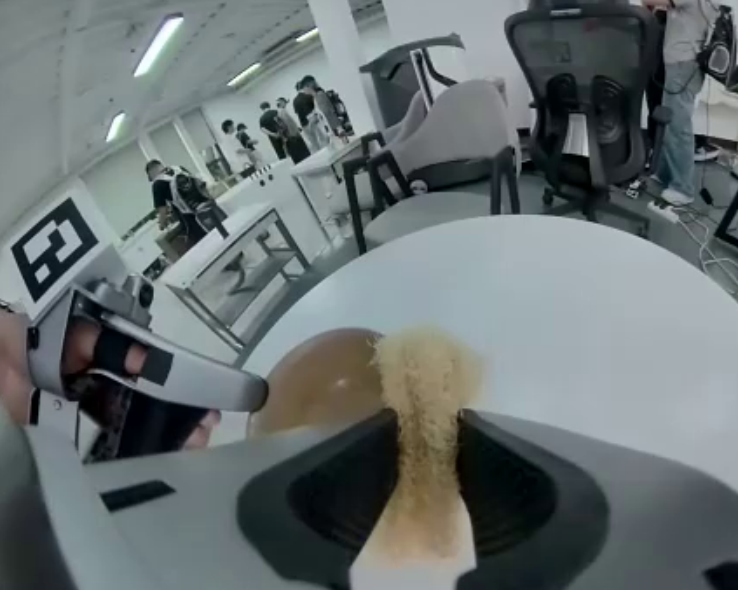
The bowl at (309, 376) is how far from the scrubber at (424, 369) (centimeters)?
11.6 centimeters

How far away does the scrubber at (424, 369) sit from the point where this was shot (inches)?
4.2 inches

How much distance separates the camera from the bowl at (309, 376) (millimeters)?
196 millimeters

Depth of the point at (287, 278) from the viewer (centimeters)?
185.7 centimeters

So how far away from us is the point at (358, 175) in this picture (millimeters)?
1067 millimeters

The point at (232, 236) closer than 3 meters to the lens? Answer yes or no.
yes

